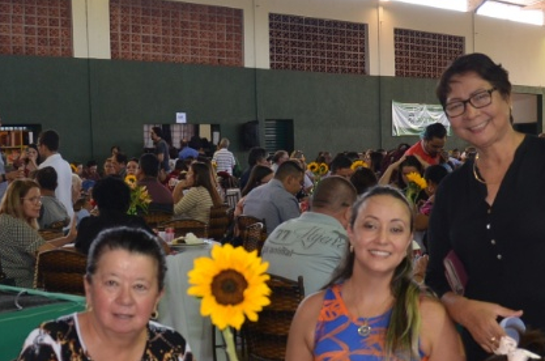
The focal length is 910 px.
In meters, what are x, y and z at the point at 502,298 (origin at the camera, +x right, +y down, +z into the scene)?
(0.68, 0.35, 2.67)

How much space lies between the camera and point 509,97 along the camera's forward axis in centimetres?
264

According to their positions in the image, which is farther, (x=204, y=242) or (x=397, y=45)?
(x=397, y=45)

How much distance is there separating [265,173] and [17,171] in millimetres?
2469

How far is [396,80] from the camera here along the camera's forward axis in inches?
807

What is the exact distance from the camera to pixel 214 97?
16.8m

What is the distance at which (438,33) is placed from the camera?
2142cm

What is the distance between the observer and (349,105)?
1953 centimetres

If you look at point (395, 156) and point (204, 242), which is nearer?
point (204, 242)

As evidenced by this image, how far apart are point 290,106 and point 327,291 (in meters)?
15.7

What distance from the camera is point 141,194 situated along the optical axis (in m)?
6.94

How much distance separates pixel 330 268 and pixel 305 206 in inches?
143

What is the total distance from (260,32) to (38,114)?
203 inches

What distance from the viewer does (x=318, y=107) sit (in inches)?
742

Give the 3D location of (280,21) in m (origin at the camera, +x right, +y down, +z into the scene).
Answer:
(0.15, -3.05, 17.98)

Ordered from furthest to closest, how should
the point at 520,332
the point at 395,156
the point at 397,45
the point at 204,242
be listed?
the point at 397,45 → the point at 395,156 → the point at 204,242 → the point at 520,332

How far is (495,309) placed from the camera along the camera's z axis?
2.41 m

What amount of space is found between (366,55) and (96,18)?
6.94m

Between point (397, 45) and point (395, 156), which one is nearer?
point (395, 156)

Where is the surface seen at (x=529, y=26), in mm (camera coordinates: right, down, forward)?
(6692, -3962, 24166)

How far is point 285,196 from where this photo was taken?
270 inches

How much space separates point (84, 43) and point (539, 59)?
1400 centimetres

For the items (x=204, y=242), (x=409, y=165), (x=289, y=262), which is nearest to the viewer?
(x=289, y=262)
